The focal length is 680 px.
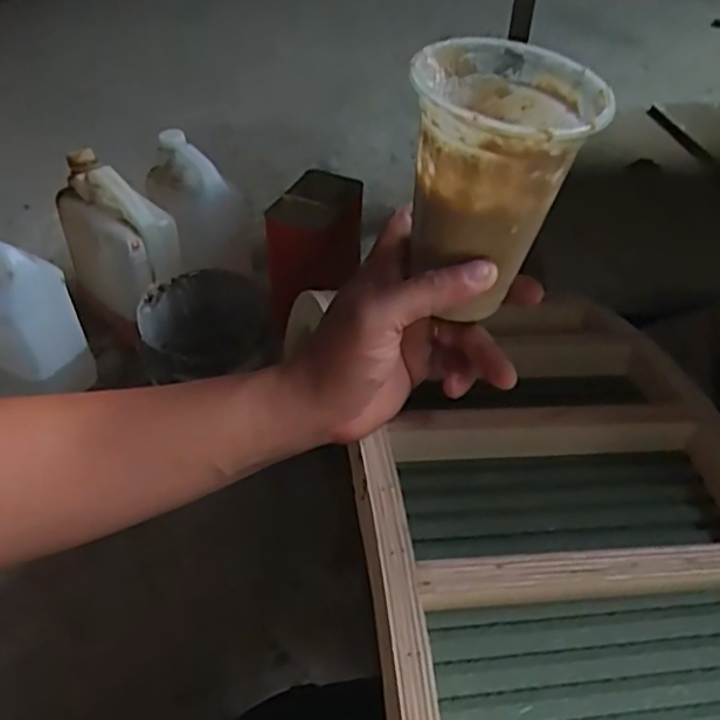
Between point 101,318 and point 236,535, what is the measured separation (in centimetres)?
53.2

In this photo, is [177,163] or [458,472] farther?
[177,163]

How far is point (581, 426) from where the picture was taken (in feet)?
1.423

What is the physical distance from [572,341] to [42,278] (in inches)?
27.86

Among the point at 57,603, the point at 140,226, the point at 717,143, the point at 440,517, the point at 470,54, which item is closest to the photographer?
the point at 470,54

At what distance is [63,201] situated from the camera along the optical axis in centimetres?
105.3

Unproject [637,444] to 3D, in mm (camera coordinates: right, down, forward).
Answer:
(183, 56, 448)

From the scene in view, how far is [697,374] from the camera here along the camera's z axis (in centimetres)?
94.1

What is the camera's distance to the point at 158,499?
35.6 cm

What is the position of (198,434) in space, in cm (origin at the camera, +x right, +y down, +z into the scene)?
(-8.3, 3.8, 34.6)

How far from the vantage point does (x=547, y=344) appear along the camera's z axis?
52.6 cm

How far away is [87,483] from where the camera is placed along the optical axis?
1.096 ft

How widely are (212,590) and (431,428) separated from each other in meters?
0.534

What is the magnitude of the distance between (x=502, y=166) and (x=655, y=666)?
27.5 cm

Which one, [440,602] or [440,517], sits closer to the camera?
[440,602]

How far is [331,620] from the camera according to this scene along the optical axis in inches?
32.76

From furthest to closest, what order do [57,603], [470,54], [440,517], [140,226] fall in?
1. [140,226]
2. [57,603]
3. [440,517]
4. [470,54]

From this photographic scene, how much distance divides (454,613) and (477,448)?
0.103m

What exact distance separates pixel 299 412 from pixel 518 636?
16.6 cm

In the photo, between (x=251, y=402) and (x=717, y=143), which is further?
(x=717, y=143)

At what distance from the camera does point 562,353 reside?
1.703ft

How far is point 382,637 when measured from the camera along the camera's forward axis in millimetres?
327

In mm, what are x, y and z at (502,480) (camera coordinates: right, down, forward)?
(88, 75, 418)
